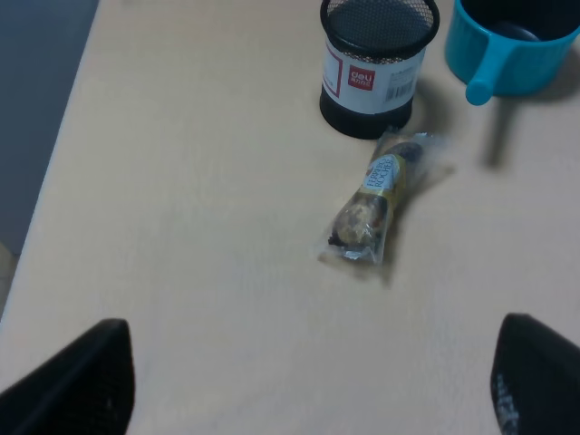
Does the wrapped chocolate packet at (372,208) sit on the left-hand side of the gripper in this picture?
no

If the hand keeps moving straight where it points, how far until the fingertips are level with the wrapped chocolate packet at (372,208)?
Approximately 25.9 centimetres.

